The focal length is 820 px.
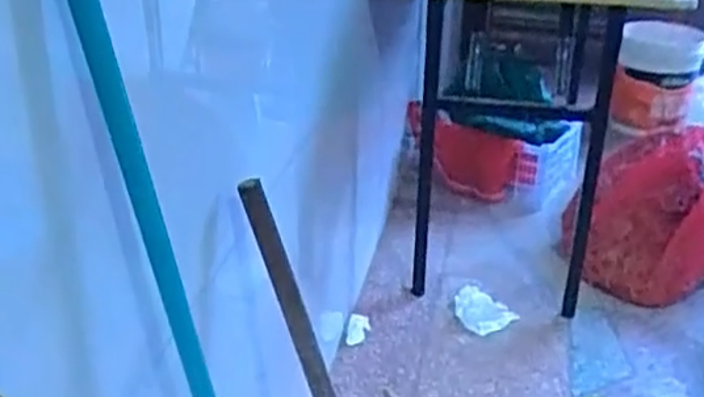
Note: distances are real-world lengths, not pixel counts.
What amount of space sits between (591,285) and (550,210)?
1.149 ft

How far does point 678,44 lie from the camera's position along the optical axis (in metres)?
2.57

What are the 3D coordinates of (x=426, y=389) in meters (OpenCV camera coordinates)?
(0.153, 0.396, 1.711)

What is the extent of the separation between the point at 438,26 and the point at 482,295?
63.8 cm

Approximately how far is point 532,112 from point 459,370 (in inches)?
30.54

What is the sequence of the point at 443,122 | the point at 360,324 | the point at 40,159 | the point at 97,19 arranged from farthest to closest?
1. the point at 443,122
2. the point at 360,324
3. the point at 40,159
4. the point at 97,19

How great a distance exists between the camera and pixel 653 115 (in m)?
2.52

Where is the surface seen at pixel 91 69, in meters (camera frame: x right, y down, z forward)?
(-0.200, -0.099, 0.620)

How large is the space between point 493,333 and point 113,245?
1.29 m

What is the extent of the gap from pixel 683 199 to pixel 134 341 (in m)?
1.49

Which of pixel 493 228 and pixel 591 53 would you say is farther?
pixel 493 228

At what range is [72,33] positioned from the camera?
1.961 ft

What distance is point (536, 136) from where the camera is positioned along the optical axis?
2.36 m

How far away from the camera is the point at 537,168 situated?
2.30 metres

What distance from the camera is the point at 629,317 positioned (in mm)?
1908

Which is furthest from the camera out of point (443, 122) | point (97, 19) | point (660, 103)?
point (660, 103)

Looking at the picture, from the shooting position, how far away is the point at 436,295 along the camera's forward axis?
6.424 ft

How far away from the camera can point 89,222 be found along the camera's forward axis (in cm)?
74.5

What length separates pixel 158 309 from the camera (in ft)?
2.63

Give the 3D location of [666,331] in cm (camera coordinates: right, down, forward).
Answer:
(69.5, 29.5, 185.1)

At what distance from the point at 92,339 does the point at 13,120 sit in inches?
10.20

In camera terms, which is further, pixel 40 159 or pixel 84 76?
pixel 40 159
